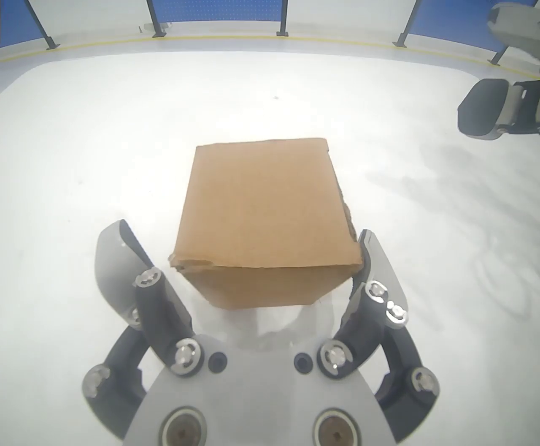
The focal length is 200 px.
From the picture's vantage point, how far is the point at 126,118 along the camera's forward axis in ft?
0.903

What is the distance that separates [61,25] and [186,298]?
4.110 metres

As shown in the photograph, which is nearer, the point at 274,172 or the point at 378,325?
the point at 378,325

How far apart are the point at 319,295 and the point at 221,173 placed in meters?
0.093

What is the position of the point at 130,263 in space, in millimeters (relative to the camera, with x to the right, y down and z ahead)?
(-54, 16, 80)

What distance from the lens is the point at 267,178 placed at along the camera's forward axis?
10.6cm

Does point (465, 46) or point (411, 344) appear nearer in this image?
point (411, 344)

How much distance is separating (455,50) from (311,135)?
3.841m

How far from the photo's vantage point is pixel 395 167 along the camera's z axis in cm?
23.4

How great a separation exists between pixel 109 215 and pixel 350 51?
9.909 feet

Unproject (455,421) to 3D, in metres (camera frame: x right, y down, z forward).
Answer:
(0.130, 0.133, 0.115)

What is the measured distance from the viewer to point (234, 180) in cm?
10.6

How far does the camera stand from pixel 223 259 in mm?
83

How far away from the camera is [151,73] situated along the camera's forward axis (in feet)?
1.126

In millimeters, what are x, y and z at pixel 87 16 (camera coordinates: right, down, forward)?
(-2151, -2529, 2129)

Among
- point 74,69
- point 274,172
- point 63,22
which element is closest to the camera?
point 274,172

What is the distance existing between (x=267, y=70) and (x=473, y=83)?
17.30 inches

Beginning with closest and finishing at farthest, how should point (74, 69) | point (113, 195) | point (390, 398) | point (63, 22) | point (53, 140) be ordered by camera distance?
1. point (390, 398)
2. point (113, 195)
3. point (53, 140)
4. point (74, 69)
5. point (63, 22)

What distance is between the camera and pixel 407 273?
0.550 feet

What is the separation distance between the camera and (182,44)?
7.354 ft

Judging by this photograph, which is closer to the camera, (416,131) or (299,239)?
(299,239)

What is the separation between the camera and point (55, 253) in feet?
0.549

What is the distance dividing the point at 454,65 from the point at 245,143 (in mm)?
3591
